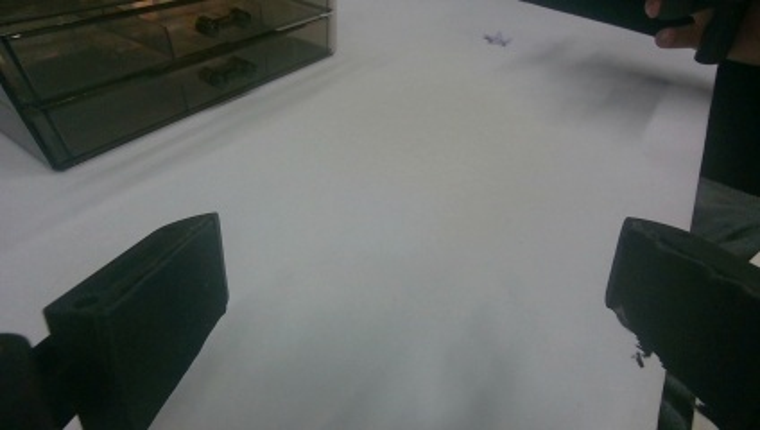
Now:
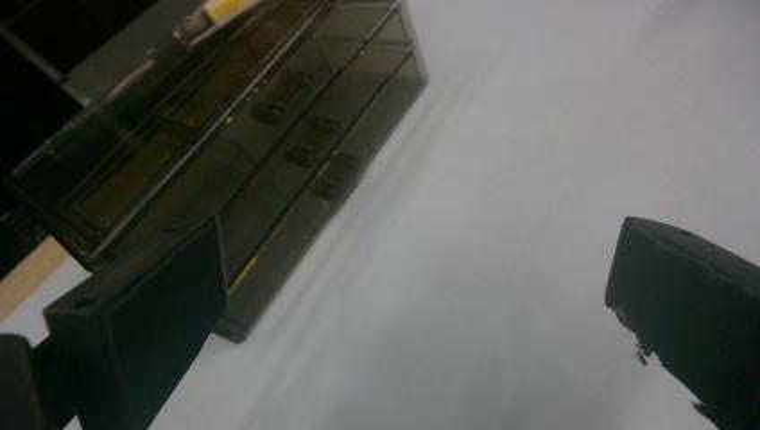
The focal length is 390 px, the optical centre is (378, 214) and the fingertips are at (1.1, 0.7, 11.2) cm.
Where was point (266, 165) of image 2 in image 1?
[165, 6]
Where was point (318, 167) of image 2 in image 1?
[215, 49]
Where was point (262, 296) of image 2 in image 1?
[105, 137]
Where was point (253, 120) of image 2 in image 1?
out of view
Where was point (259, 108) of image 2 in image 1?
out of view
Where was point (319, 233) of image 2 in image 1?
[191, 114]
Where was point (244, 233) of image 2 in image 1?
[95, 50]
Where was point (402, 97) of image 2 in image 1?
[308, 51]
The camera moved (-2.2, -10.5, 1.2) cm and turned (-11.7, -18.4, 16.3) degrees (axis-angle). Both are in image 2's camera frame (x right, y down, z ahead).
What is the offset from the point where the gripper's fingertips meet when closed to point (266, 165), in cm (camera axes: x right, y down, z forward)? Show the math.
Match in image 1: (165, 6)
Lens distortion: small
With the camera's turn undone = (165, 6) rotated by (11.7, 18.4, -16.3) degrees = (235, -17)
Parallax in y = -17 - 165 = -182 px
Pixels from centre = -17 - 214 = -231 px
Depth = (focal length × move down - pixels from centre × move ahead) / parallax = (390 × (-10.5) - (-231) × 1.2) / (-182) = (-4095 - (-277.2)) / (-182) = -3817.8 / (-182) = 21.0 cm
Right of the camera = (x - centre x) × depth / focal length = (266 - 378) × 21.0 / 390 = -6.0 cm
Down from the camera = (y - centre y) × depth / focal length = (165 - 214) × 21.0 / 390 = -2.6 cm
Offset = (right, down, depth) - fingertips = (-6.0, -2.6, 21.0) - (1.1, 0.7, 11.2) = (-7.1, -3.3, 9.8) cm
Would closing now pinch that exact spot? no
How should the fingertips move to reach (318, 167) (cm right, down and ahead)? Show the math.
Match in image 1: (215, 49)
Lens distortion: small
With the camera's turn undone = (215, 49) rotated by (11.7, 18.4, -16.3) degrees = (289, 5)
Parallax in y = 5 - 167 = -162 px
Pixels from centre = 5 - 214 = -209 px
Depth = (focal length × move down - pixels from centre × move ahead) / parallax = (390 × (-10.5) - (-209) × 1.2) / (-162) = (-4095 - (-250.8)) / (-162) = -3844.2 / (-162) = 23.7 cm
Right of the camera = (x - centre x) × depth / focal length = (318 - 378) × 23.7 / 390 = -3.6 cm
Down from the camera = (y - centre y) × depth / focal length = (167 - 214) × 23.7 / 390 = -2.9 cm
Offset = (right, down, depth) - fingertips = (-3.6, -2.9, 23.7) - (1.1, 0.7, 11.2) = (-4.7, -3.6, 12.5) cm
Would closing now pinch that exact spot? no
